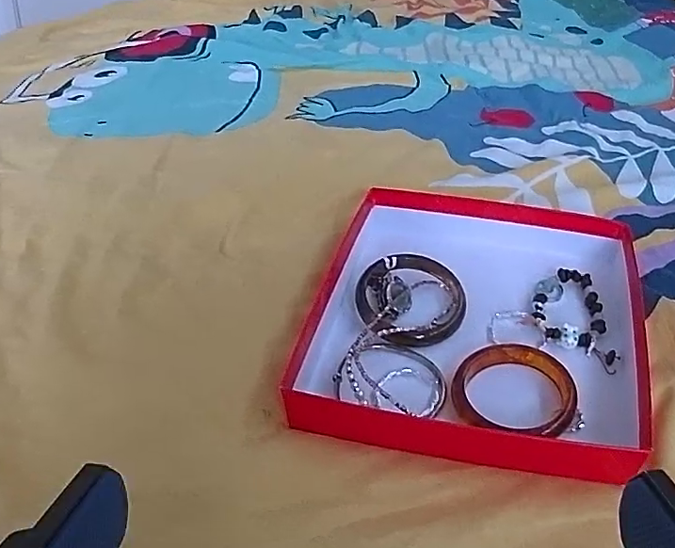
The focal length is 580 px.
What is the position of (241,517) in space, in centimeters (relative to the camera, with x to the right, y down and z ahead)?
(-5.1, 12.6, 28.2)

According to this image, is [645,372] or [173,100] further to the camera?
[173,100]

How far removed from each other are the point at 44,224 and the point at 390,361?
0.358 meters

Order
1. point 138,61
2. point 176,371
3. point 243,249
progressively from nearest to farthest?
point 176,371 → point 243,249 → point 138,61

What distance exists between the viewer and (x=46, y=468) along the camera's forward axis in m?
0.302

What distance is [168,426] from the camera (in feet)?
1.081

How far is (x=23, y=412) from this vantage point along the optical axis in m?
0.334

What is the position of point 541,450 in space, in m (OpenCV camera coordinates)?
(0.107, 0.092, 0.281)

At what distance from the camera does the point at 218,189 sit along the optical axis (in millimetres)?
524

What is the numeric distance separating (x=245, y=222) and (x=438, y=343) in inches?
7.93

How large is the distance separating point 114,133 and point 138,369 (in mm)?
382

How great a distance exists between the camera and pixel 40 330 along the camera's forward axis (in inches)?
15.51

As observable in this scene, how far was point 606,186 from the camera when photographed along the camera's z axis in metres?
0.498

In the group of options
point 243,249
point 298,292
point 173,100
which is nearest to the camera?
point 298,292

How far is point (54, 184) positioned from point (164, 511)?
409mm

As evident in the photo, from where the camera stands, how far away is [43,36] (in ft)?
3.659

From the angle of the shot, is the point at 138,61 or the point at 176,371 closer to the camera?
the point at 176,371

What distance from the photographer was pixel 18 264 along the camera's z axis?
46.0 centimetres

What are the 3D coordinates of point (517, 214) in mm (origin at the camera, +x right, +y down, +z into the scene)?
(138, -47, 432)

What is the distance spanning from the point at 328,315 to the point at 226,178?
0.222 metres

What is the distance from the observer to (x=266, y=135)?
0.605m

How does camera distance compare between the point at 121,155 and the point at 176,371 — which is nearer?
the point at 176,371

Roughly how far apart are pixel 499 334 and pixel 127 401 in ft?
0.813
